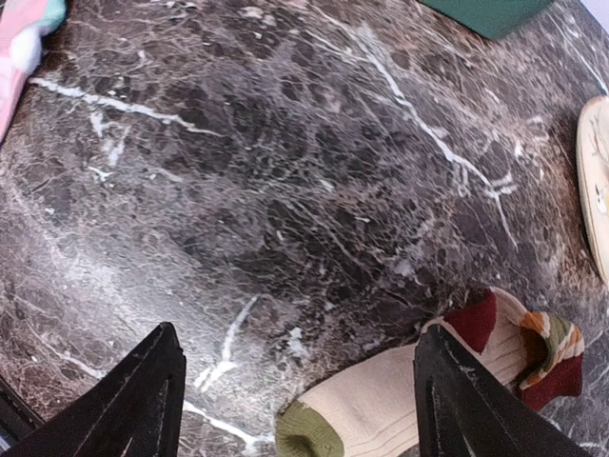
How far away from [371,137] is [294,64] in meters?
0.070

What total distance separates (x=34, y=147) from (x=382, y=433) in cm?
30.5

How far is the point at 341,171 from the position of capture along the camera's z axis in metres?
0.193

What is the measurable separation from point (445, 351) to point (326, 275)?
127mm

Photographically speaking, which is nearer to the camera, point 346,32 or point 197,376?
point 197,376

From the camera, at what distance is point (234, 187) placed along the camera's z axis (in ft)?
0.612

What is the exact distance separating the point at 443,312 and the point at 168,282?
0.569ft

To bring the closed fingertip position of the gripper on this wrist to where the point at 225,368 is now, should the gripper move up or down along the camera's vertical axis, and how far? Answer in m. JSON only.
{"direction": "down", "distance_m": 0.053}

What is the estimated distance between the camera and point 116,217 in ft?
0.586

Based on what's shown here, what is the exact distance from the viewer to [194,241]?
18.2 cm

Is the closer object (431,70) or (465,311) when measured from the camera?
(465,311)

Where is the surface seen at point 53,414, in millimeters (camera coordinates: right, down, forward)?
(-173, 133, 163)

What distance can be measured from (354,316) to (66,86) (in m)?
0.253

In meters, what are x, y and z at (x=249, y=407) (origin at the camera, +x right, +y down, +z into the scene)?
(-0.028, 0.109, 0.178)

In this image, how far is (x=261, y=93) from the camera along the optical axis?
0.192 meters

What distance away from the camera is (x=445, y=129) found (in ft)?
0.665

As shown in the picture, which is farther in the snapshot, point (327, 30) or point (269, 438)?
point (327, 30)

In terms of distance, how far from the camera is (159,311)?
178 mm

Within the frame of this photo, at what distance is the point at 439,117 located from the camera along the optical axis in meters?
0.203

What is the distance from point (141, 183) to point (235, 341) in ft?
0.361

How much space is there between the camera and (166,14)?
19.0 centimetres

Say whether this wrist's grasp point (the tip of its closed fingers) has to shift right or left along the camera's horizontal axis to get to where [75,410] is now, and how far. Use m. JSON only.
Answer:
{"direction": "left", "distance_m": 0.040}

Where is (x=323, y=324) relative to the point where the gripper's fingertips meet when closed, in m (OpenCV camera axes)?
(0.015, 0.026, 0.106)

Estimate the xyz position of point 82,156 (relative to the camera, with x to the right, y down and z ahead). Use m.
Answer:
(-0.139, -0.047, 0.178)

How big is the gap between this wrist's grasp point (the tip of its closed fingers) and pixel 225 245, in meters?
0.113
